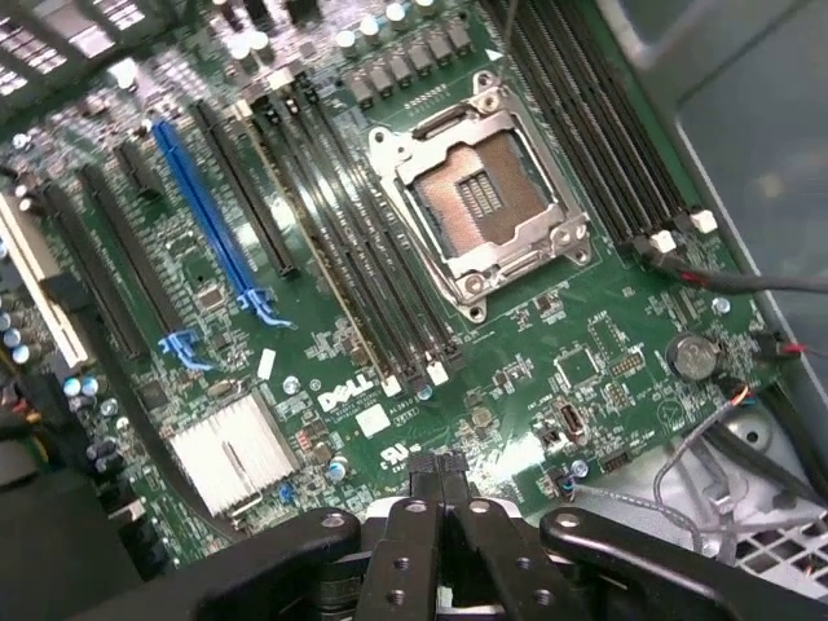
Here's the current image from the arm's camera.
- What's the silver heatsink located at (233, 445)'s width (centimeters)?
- 4.6 centimeters.
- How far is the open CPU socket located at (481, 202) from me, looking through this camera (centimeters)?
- 23.9 centimeters.
